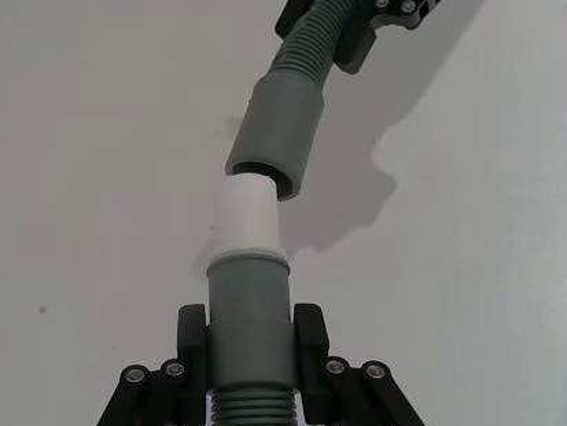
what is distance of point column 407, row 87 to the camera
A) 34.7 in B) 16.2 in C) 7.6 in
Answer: B) 16.2 in
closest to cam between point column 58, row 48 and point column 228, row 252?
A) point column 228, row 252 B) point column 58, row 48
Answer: A) point column 228, row 252
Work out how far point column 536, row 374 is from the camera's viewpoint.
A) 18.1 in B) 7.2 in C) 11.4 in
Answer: C) 11.4 in
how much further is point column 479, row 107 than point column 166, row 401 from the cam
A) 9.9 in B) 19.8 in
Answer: A) 9.9 in
